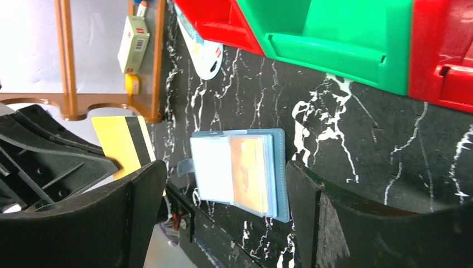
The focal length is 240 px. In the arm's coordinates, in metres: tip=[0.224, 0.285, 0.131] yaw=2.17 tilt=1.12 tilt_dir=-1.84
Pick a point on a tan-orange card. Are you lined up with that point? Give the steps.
Tan-orange card: at (250, 194)
Going straight down, the gripper lands at: (329, 146)
Gap right in the image ≈ -0.090 m
Gap up in the image ≈ -0.066 m
Image right, in the arm's axes = (cos(yaw), sin(yaw)) = (cos(2.17), sin(2.17)) = (-0.564, 0.826)
Image up, in the arm's axes = (-sin(yaw), cos(yaw)) = (-0.826, -0.564)
Move = gap right × image right + gap up × image up = -0.090 × (-0.564, 0.826) + (-0.066) × (-0.826, -0.564) = (0.105, -0.037) m
Target = tip + move = (0.224, 0.285) + (0.105, -0.037) = (0.329, 0.248) m
Length of the move = √(0.105² + (-0.037)²) = 0.111 m
Lined up (within 0.02 m)? 0.111 ≥ 0.02, so no
